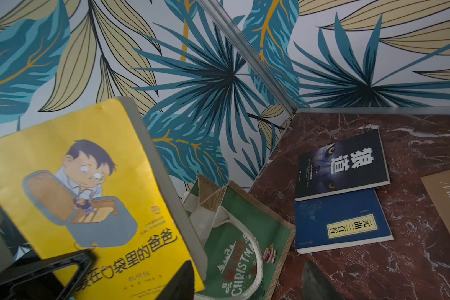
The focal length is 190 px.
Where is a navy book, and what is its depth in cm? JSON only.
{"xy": [340, 220], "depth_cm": 39.9}
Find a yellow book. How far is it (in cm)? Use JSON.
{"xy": [78, 180], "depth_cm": 18.1}
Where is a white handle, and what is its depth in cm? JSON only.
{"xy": [224, 217], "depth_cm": 34.6}
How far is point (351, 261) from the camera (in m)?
0.360
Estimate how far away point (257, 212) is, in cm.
41.7
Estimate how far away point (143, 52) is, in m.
0.494
